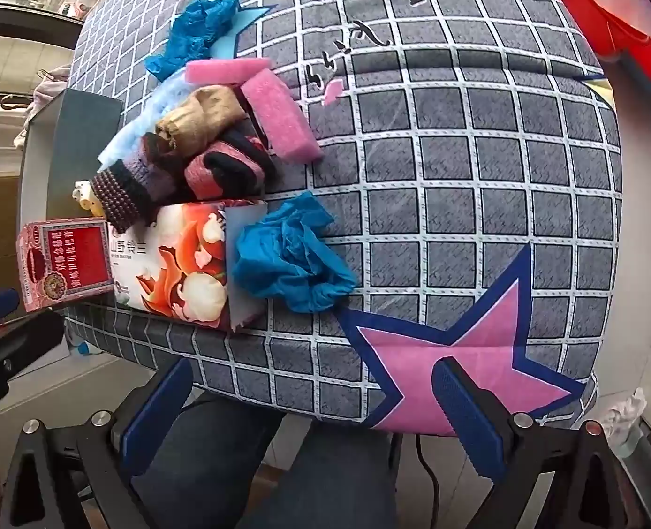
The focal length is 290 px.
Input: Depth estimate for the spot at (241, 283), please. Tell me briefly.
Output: About 7.5 inches.
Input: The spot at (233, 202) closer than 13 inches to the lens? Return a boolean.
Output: True
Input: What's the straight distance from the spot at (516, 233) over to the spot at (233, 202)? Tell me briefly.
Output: About 8.1 inches apart.
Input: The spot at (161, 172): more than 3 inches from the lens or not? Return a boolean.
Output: True
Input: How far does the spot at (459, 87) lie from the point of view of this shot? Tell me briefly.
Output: Around 6.8 inches.
